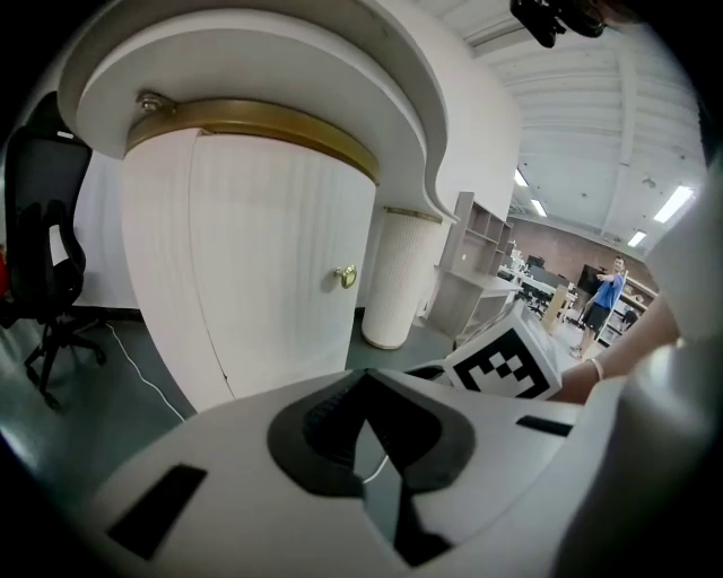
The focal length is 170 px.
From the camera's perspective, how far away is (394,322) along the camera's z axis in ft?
2.86

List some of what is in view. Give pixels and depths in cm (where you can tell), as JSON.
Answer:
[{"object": "knob", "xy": [346, 276], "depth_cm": 17.4}, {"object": "black office chair", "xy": [51, 261]}]

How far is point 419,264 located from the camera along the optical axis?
2.489 ft

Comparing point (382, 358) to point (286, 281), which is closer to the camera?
point (286, 281)

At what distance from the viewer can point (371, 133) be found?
11.7 cm

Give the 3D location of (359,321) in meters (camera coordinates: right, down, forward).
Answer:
(-0.019, 0.214, 1.139)

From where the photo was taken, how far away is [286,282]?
0.14 metres

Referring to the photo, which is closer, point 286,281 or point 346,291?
point 286,281

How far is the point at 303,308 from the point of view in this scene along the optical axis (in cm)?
16.5

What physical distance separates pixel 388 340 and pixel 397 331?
0.237 ft

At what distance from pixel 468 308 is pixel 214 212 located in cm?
131.9

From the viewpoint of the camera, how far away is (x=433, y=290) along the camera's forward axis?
1345mm

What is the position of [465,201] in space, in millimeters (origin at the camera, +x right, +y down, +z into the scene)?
(743, -636, 1038)

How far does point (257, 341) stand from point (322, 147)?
180 millimetres

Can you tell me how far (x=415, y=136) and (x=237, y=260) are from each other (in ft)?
0.56

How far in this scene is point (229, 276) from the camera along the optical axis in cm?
11.0

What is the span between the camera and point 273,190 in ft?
0.34

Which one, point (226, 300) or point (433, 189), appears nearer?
point (226, 300)
